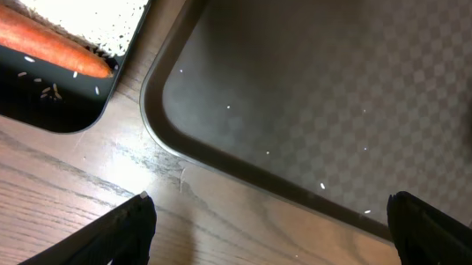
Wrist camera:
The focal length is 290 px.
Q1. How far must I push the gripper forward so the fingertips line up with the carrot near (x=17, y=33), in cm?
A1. Something like 11.4 cm.

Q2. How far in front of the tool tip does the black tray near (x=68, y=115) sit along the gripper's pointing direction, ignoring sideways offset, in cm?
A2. About 11.6 cm along the axis.

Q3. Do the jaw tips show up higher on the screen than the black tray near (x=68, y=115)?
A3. No.

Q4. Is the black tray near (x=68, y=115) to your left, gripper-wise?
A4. Yes.

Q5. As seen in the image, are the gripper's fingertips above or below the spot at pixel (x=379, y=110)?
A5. The gripper's fingertips appear below the spot at pixel (x=379, y=110) in the image.

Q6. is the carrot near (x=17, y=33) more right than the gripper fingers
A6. No.

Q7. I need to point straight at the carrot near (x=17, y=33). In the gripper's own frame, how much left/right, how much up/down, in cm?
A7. You'd move 16.5 cm left and 3.5 cm up.

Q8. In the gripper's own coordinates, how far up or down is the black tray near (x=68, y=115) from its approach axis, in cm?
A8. You'd move 2.7 cm down.

